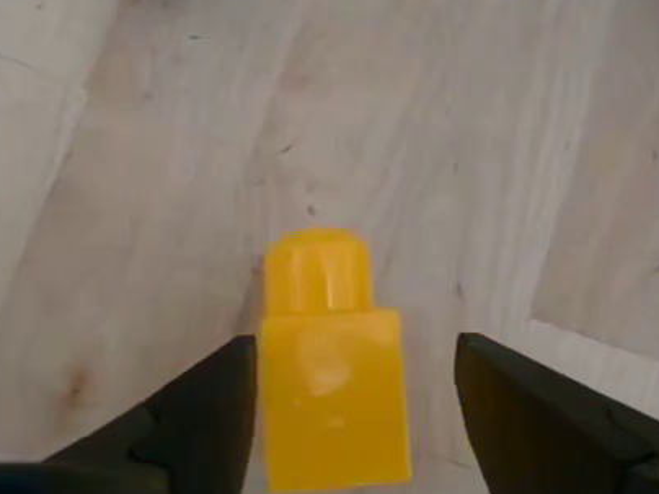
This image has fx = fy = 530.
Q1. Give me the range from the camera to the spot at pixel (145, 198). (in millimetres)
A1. 141

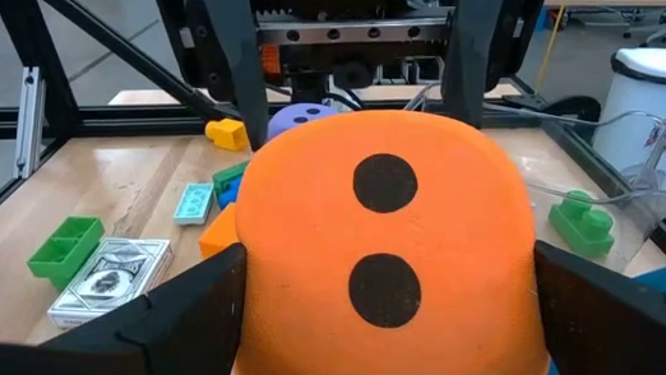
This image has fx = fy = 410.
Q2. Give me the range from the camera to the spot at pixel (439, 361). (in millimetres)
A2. 87

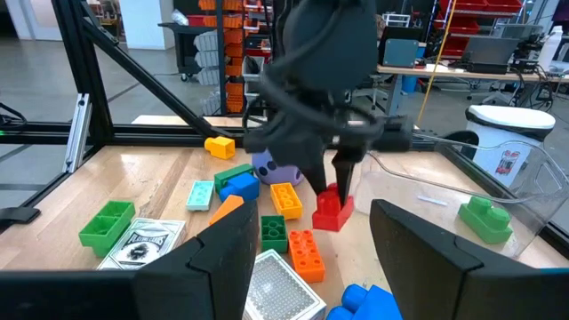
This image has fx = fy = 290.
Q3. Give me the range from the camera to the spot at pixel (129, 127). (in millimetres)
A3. 626

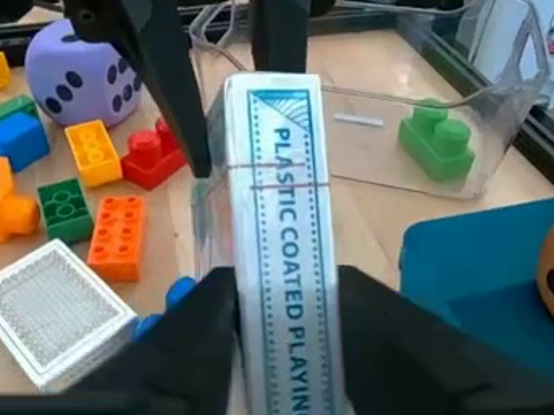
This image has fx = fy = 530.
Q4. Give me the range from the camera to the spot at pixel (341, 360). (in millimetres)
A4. 97

